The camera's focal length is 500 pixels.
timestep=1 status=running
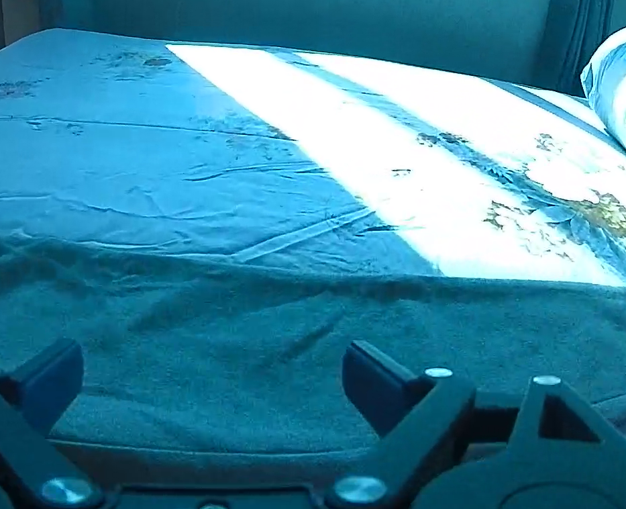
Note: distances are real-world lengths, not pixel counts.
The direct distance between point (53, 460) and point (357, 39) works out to 154.4 cm.
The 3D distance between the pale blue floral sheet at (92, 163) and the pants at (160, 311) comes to 26.7 cm.
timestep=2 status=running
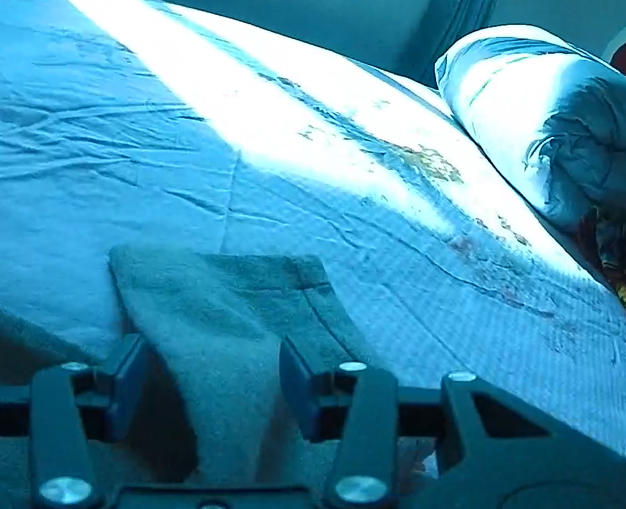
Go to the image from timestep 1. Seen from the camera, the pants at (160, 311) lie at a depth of 33.5 cm.
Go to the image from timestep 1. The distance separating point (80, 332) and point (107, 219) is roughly 15.0 cm.
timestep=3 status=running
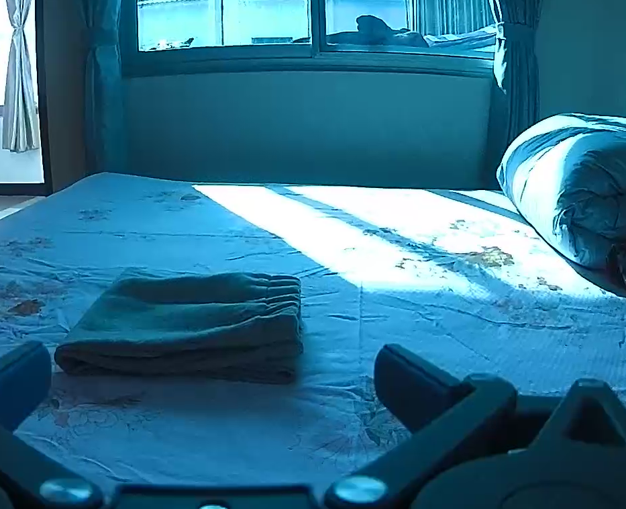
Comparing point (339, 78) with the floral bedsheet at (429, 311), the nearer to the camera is the floral bedsheet at (429, 311).
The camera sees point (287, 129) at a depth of 193.7 cm.
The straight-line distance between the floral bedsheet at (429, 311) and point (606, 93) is 157.9 cm.
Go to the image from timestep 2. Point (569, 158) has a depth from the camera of 63.8 cm.
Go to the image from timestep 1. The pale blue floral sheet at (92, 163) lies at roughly 51.4 cm from the camera.
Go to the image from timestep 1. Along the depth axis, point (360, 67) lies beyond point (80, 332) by 67.2 cm.
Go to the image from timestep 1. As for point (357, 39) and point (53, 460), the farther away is point (357, 39).
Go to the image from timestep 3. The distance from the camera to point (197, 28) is 204.1 cm.
